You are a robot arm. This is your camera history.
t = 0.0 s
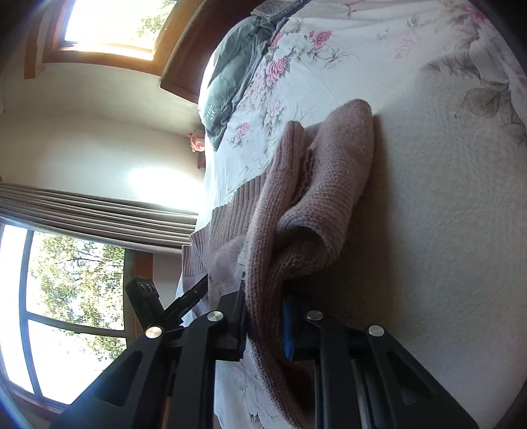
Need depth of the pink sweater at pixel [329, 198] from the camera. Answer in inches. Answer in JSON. {"result_in": 3.8}
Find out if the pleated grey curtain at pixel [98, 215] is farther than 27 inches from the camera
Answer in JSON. {"result": true}
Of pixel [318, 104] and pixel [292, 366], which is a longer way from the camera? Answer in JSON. {"result": "pixel [318, 104]"}
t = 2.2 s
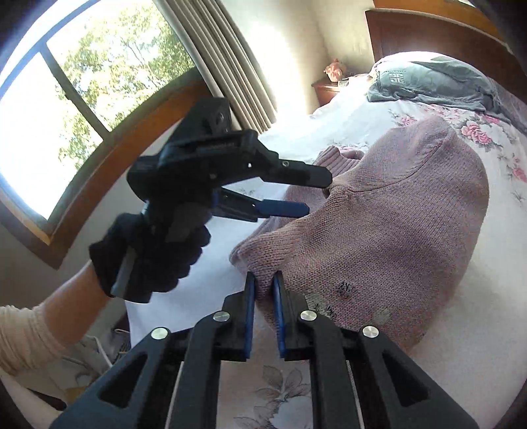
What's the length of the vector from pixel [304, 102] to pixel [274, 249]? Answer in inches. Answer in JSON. {"result_in": 68.2}
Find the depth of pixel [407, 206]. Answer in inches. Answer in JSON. {"result_in": 5.2}
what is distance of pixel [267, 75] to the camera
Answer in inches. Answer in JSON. {"result_in": 43.6}
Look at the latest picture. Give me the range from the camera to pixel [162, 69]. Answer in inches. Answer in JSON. {"result_in": 32.8}
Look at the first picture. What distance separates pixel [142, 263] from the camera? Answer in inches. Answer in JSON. {"result_in": 47.6}
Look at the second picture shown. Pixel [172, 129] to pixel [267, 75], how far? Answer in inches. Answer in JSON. {"result_in": 27.2}
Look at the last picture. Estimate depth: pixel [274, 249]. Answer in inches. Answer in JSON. {"result_in": 5.4}
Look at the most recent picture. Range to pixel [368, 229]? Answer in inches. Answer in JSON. {"result_in": 5.5}
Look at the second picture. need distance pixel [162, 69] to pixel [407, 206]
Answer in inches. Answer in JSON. {"result_in": 50.7}
